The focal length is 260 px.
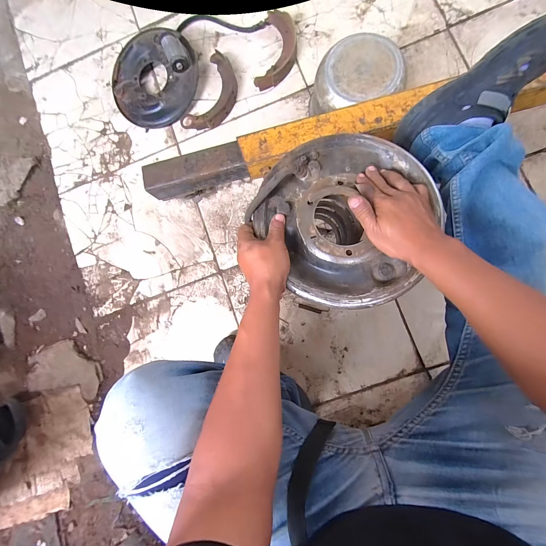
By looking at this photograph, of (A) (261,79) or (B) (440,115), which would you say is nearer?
(B) (440,115)

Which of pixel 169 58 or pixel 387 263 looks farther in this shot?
pixel 169 58

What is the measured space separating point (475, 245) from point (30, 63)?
4.238ft

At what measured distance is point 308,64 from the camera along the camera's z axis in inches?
28.17

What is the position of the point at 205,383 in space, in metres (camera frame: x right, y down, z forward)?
(-0.080, 0.132, 0.310)

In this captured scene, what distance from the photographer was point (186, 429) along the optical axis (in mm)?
271

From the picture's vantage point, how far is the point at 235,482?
230 millimetres

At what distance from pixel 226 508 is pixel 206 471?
32mm

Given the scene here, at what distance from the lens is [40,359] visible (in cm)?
74.2

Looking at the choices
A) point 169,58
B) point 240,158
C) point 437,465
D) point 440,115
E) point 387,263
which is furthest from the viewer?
point 169,58

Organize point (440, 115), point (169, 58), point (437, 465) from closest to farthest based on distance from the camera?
point (437, 465)
point (440, 115)
point (169, 58)

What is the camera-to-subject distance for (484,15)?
2.194 feet

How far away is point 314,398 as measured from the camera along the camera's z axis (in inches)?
25.49

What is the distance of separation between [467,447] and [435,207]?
0.300 metres

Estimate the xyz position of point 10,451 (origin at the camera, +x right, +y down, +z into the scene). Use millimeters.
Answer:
(-686, 467, 678)

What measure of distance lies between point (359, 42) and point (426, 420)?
0.743m

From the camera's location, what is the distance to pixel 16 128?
2.615 ft

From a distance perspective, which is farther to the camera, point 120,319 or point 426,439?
point 120,319

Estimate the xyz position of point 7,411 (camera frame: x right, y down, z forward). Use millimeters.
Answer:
(-728, 380, 711)

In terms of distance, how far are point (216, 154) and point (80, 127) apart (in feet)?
1.783

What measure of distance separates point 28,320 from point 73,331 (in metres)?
0.155

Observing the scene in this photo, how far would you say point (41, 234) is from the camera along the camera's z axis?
0.783 metres

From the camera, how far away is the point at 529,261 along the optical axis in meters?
0.342
